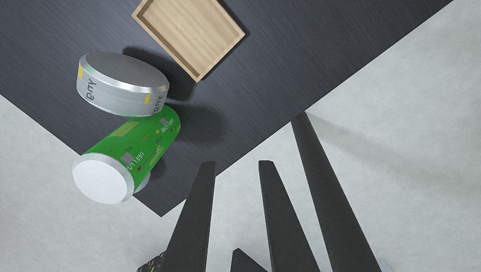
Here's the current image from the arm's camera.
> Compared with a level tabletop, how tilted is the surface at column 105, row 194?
0°
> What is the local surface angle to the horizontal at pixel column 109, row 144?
90°
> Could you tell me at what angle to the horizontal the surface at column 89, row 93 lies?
15°
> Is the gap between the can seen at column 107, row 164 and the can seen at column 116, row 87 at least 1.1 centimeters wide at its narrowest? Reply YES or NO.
NO
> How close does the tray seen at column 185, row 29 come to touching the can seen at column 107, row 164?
5.2 centimeters
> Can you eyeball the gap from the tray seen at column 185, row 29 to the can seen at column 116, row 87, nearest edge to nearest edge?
2.1 centimeters
